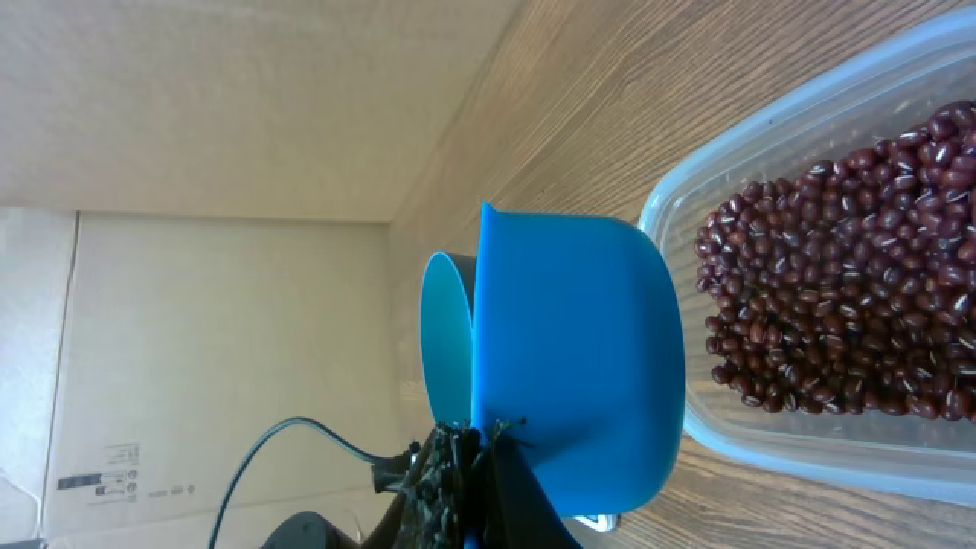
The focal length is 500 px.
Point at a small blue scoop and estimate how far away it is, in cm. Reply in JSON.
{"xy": [577, 360], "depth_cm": 10.1}
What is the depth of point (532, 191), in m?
0.479
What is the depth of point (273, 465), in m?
1.002
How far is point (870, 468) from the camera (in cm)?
15.8
